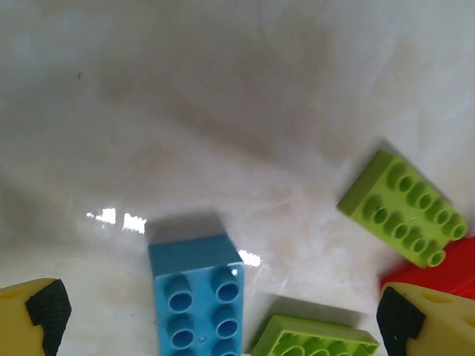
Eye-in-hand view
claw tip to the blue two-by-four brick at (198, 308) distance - 2 centimeters
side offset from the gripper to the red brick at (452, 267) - right: 11 centimeters
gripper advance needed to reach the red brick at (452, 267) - 5 centimeters
